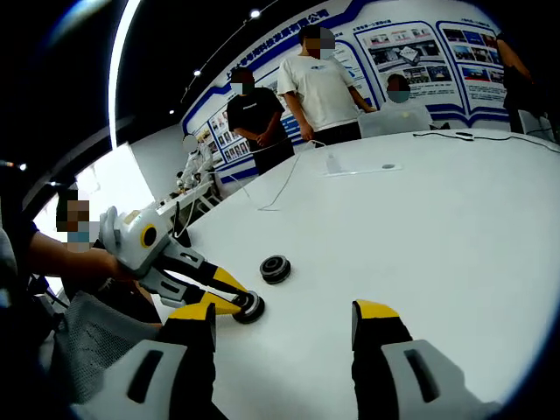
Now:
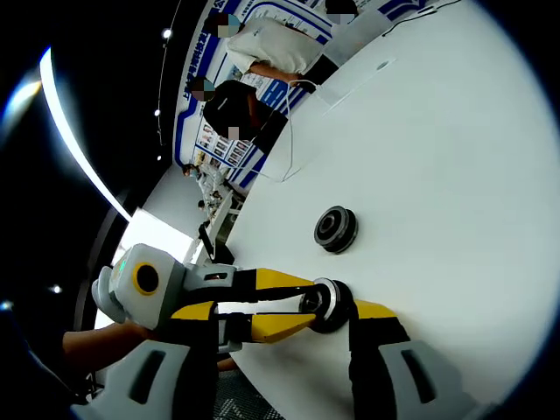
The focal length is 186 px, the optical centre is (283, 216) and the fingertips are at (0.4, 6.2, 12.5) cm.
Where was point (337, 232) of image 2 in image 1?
[274, 271]
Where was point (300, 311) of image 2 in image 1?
[232, 302]
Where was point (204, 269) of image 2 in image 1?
[182, 248]
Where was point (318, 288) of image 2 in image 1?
[248, 295]
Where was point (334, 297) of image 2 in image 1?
[254, 305]
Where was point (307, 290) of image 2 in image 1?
[241, 294]
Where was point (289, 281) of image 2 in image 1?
[233, 283]
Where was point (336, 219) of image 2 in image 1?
[278, 263]
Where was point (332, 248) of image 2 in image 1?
[266, 278]
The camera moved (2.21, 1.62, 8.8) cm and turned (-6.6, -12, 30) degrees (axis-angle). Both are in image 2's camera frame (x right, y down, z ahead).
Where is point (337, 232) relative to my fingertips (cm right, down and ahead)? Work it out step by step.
Match in image 1: (274, 271)
Lens distortion: small
Without the rotation = (274, 271) rotated by (6.6, 12, -30) degrees = (335, 237)
Disparity in y = 237 - 232 = 5 px, too small to triangulate
Depth by eye ~ 15.3 cm
Right of the camera ~ 4.6 cm
Down from the camera ~ 1.3 cm
From the fingertips = (right, down, depth) - fingertips = (4.6, 1.3, 15.3) - (0.4, 6.2, 12.5) = (4.2, -4.9, 2.8) cm
Between the fingers? no
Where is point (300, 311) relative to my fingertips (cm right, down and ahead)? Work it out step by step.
Match in image 1: (232, 302)
Lens distortion: too large to triangulate
Depth by eye ~ 13.6 cm
Right of the camera ~ 1.4 cm
Down from the camera ~ 7.7 cm
From the fingertips = (right, down, depth) - fingertips = (1.4, 7.7, 13.6) - (0.4, 6.2, 12.5) = (1.0, 1.5, 1.1) cm
Between the fingers? maybe
